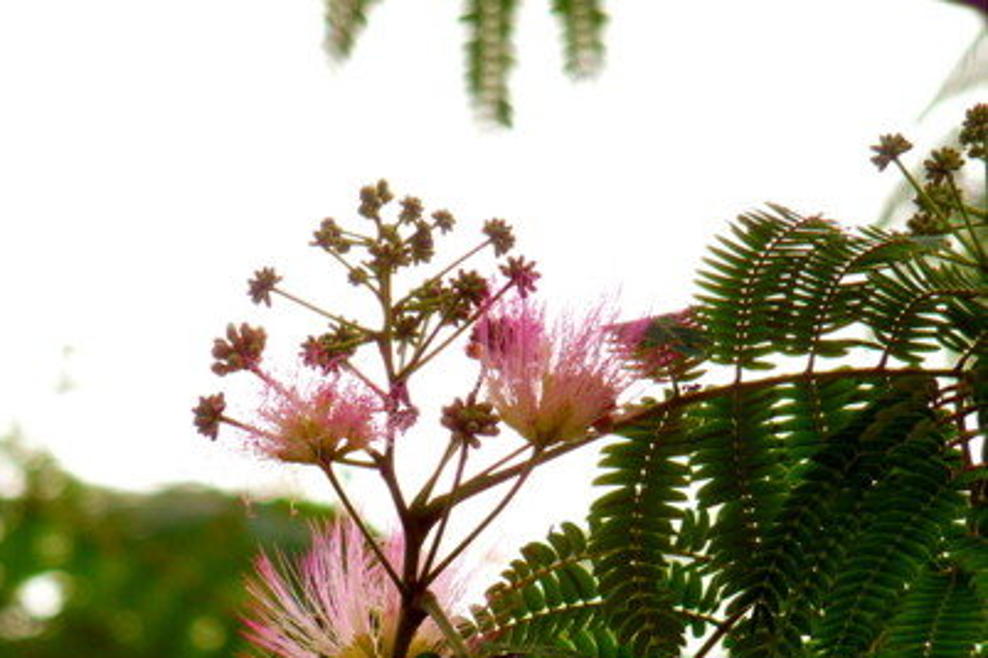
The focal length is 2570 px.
range to the fern-like frond at [816, 536] = 604 millimeters
camera range to the green leaflet at [641, 533] = 623 millimeters
line length the surface at [814, 651] to the fern-like frond at [816, 536] = 28 millimeters
distance between the pink blossom at [333, 607] and the green leaflet at [641, 533] = 87 millimeters
depth of the pink blossom at [333, 607] = 662 millimeters
the surface at [814, 651] depth (from camera) = 611 millimeters
